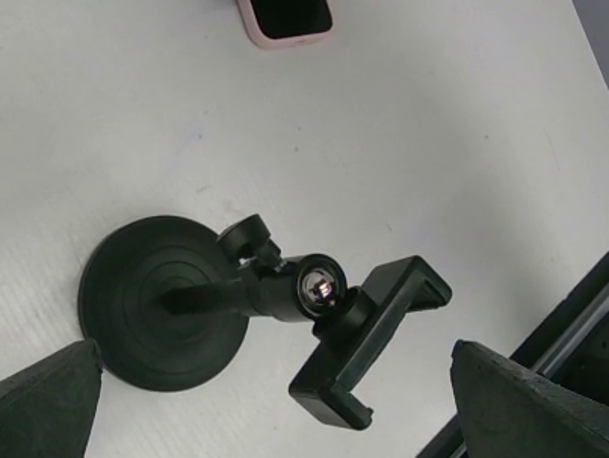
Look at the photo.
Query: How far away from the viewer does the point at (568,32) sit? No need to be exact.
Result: Close to 66 cm.
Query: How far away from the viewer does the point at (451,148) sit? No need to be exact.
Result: Close to 54 cm.
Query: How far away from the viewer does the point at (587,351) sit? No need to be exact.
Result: Close to 59 cm.
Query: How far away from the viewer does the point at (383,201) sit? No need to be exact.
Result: Close to 49 cm.
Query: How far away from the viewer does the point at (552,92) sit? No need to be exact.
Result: Close to 63 cm.
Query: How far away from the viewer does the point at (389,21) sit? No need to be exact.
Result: Close to 52 cm.
